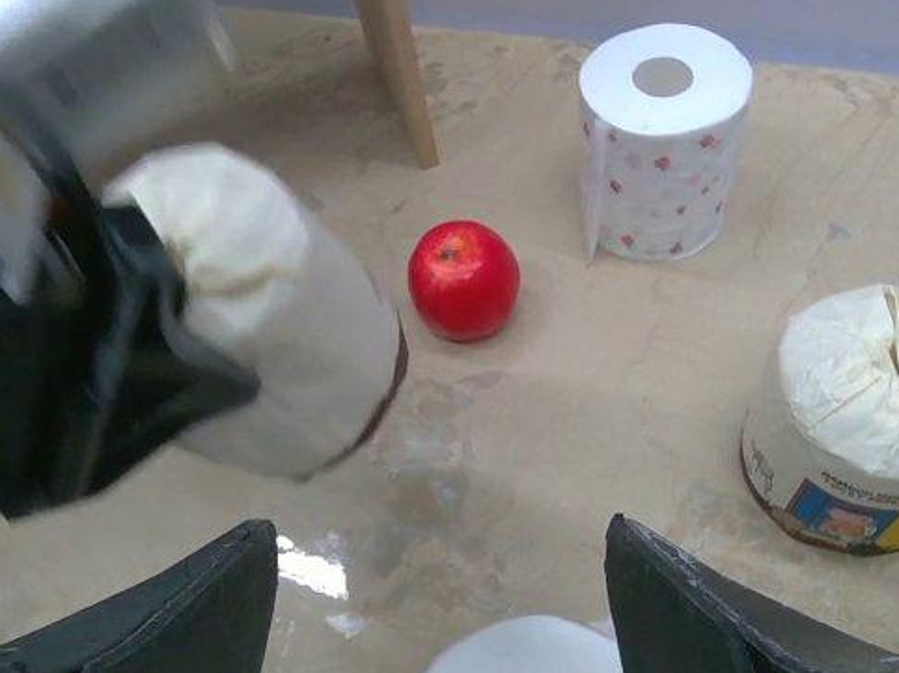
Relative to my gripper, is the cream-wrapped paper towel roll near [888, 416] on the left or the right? Right
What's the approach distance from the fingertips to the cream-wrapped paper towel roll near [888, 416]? 13.8 cm
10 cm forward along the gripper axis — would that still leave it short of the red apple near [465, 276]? Yes
